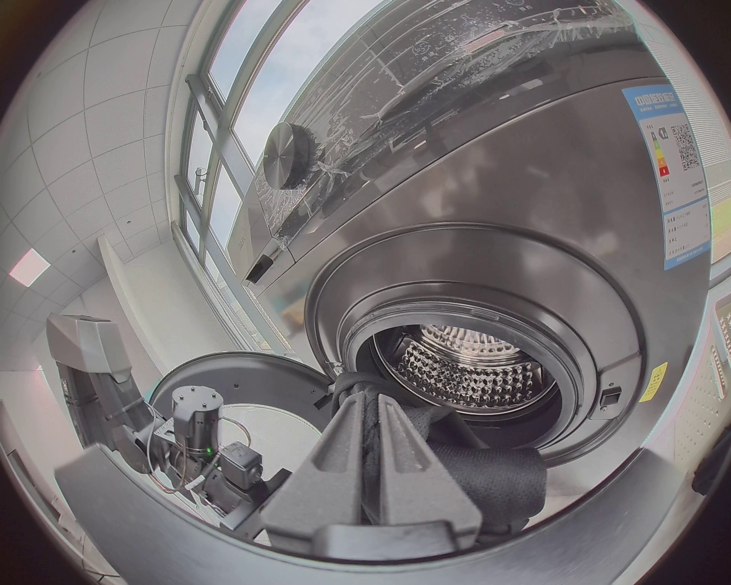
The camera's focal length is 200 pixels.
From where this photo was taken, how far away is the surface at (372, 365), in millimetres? I'd say 348 millimetres.
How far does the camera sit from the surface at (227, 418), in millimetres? The camera is 247 millimetres from the surface at (227, 418).
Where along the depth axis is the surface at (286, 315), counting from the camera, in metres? Approximately 0.322 metres.
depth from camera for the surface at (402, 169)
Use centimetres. 11.2 centimetres.
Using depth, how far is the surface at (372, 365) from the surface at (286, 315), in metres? It's about 0.175 metres.
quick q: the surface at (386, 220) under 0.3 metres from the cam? yes
